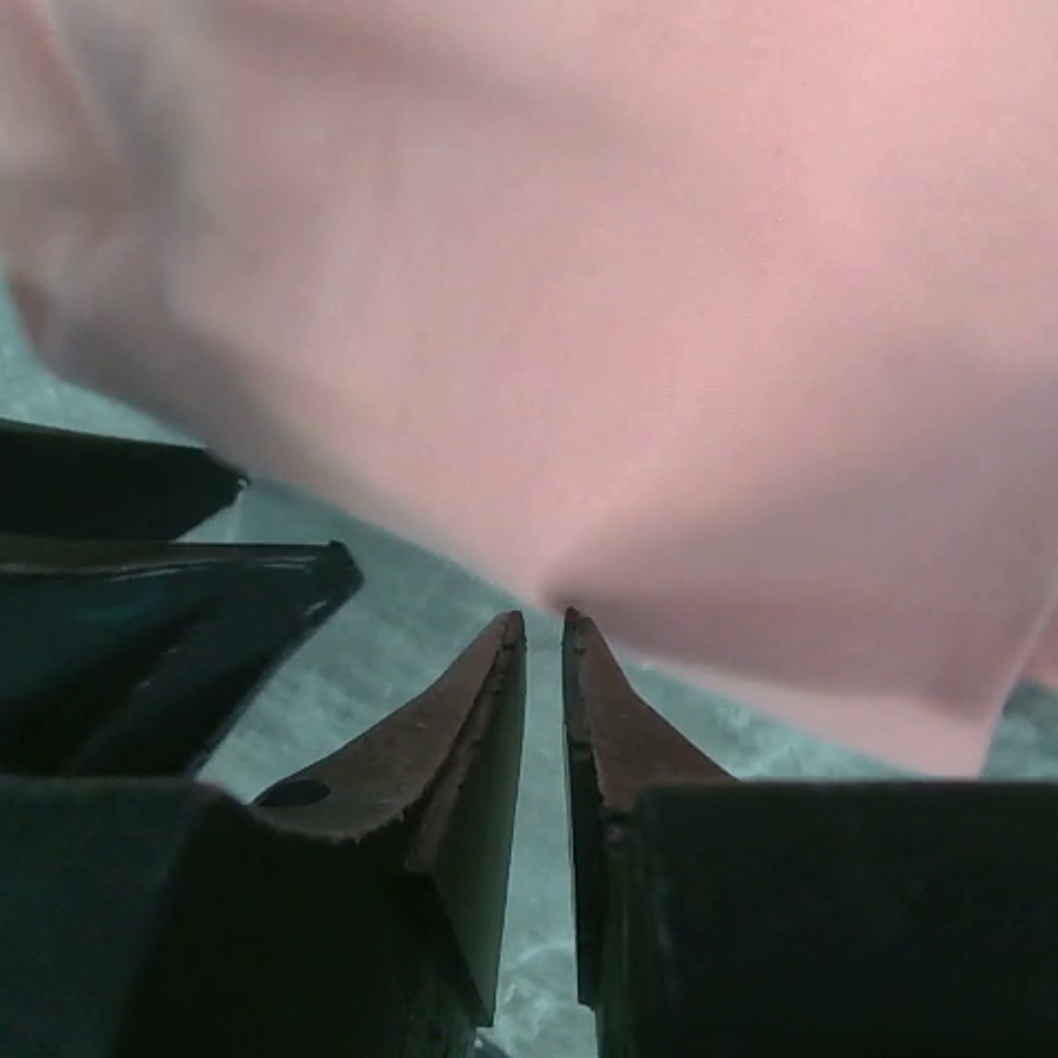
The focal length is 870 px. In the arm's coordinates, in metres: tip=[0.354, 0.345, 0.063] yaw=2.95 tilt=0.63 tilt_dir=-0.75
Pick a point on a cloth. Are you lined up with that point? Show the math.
Cloth: pixel (807, 340)
Spot straight below the gripper: (605, 570)
Error right in the picture: about 0.029 m
Error up in the picture: about 0.047 m
Picture right, in the arm's axes = (cos(yaw), sin(yaw)) = (cos(2.95), sin(2.95)) = (-0.982, 0.190)
Picture up, in the arm's axes = (-sin(yaw), cos(yaw)) = (-0.190, -0.982)
Move = error right * picture right + error up * picture up = 0.029 * (-0.982, 0.190) + 0.047 * (-0.190, -0.982) = (-0.037, -0.041) m
Target = tip + move = (0.354, 0.345) + (-0.037, -0.041) = (0.317, 0.304) m
Distance to move = sqrt((-0.037)^2 + (-0.041)^2) = 0.055 m
Lined up (within 0.02 m)? 0.055 >= 0.02, so no
